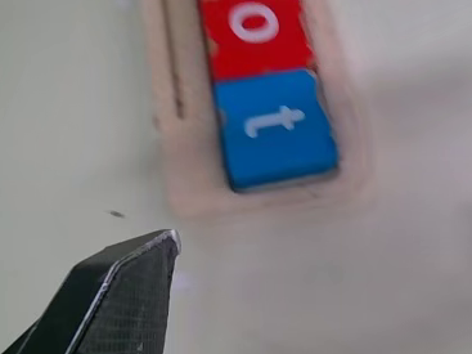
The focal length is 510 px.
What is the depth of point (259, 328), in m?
0.13
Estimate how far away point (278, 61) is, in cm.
15.4
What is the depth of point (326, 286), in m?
0.14
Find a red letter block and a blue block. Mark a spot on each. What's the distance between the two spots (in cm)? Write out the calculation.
Red letter block: at (255, 31), depth ≈ 15.6 cm
Blue block: at (278, 138), depth ≈ 14.6 cm
Difference across the image ≈ 3.5 cm
Depth difference = 15.6 - 14.6 = 1.0 cm
Total distance = sqrt(difference across the image^2 + depth difference^2) = sqrt(3.5^2 + 1.0^2) = 3.6 cm
